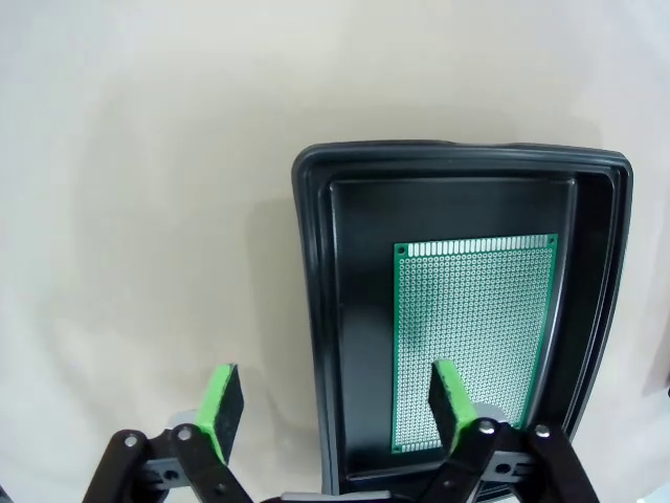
<question>I'm trying to tell which is farther from the camera, the table seen at (158, 211) or the circuit board seen at (474, 335).</question>
<answer>The circuit board</answer>
<question>How far from the camera would you say the point at (631, 129) is? No need to be exact. Don't use digits.</question>
<answer>Fourteen centimetres</answer>
<question>What's the camera's distance to the tray seen at (311, 313)? No need to be exact. Don't use digits.</question>
<answer>Thirteen centimetres</answer>
<question>Of the two, the point at (341, 359) and the point at (277, 67), which is closest to the camera?</question>
<answer>The point at (277, 67)</answer>
<question>Tell me how far into the scene the point at (283, 239) sits, measured from the camera. No need to be exact. Don't use digits.</question>
<answer>Fifteen centimetres</answer>
<question>Estimate the distance from the camera to the point at (579, 81). No need to be exact. Don't use digits.</question>
<answer>Fourteen centimetres</answer>
<question>How long would a straight line from the tray seen at (311, 313) to the circuit board seen at (474, 335) be? No need to be exact. Don't use digits.</question>
<answer>Nine centimetres</answer>
<question>Measure the point at (631, 129) to the table seen at (158, 211), straight line. No need to be exact. Don't use digits.</question>
<answer>Twenty-three centimetres</answer>
